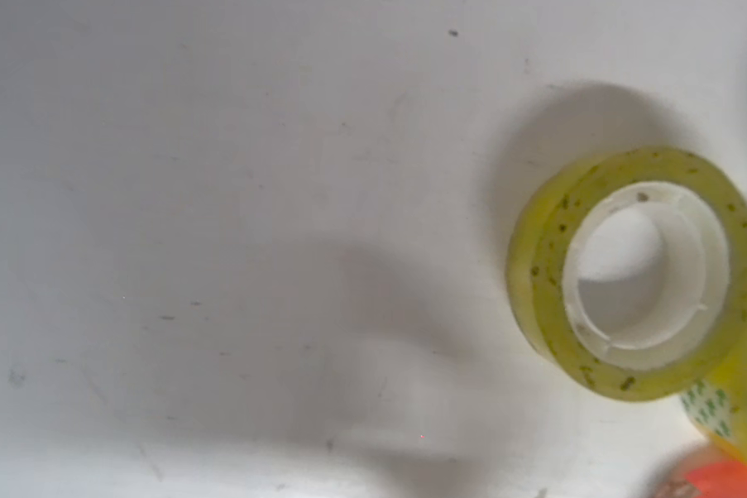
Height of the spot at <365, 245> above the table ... 0.0 cm
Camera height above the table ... 12.0 cm
